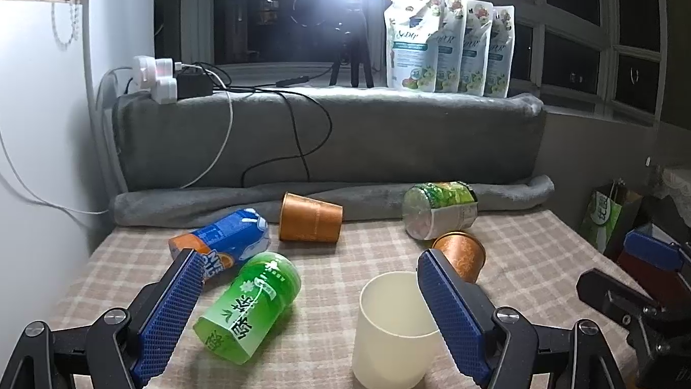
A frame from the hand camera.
Query: If the white cup at pixel (398, 340) and the orange paper cup at pixel (313, 220) were towed in a line straight toward the camera, would the orange paper cup at pixel (313, 220) be in front?
Result: no
Query: In a camera frame with z pointing forward, is the z-offset from the green-labelled bottle at pixel (239, 319) to the orange paper cup at pixel (313, 220) negative or positive?
Result: positive
Query: If I want a cropped picture showing the green-labelled bottle at pixel (239, 319) without the white cup at pixel (398, 340), should I cut from the left or right side?
Result: right
Query: Which way would a fan aimed from the white cup at pixel (398, 340) at the green-labelled bottle at pixel (239, 319) push the air, left or right as seen by the camera?
Result: left
Query: Sorting by position in the frame with the highest in the image listed first, which of the orange paper cup at pixel (313, 220) or the green-labelled bottle at pixel (239, 319) comes first?
Result: the orange paper cup
